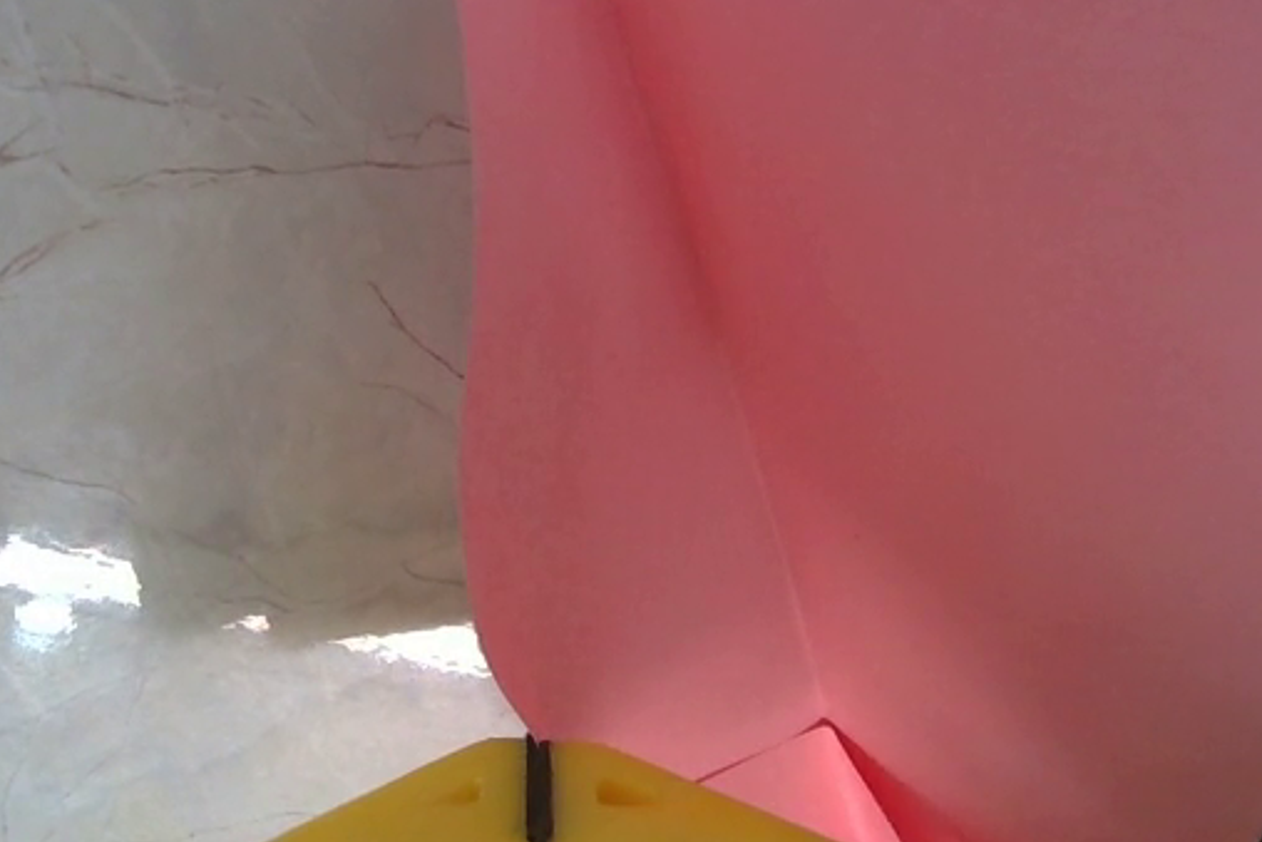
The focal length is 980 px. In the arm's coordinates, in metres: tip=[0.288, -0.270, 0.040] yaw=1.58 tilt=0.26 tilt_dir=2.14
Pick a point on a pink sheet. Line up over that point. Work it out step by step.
Pink sheet: pixel (870, 326)
Where the gripper would land: (497, 674)
Error right in the picture ≈ 0.034 m
Error up in the picture ≈ 0.042 m
Picture right, in the arm's axes = (cos(yaw), sin(yaw)) = (cos(1.58), sin(1.58)) = (-0.009, 1.000)
Picture up, in the arm's axes = (-sin(yaw), cos(yaw)) = (-1.000, -0.009)
Move = error right × picture right + error up × picture up = 0.034 × (-0.009, 1.000) + 0.042 × (-1.000, -0.009) = (-0.042, 0.034) m
Goal = tip + move = (0.288, -0.270) + (-0.042, 0.034) = (0.246, -0.236) m
Distance to move = √((-0.042)² + 0.034²) = 0.054 m
Lined up already (within 0.02 m)? 0.054 ≥ 0.02, so no
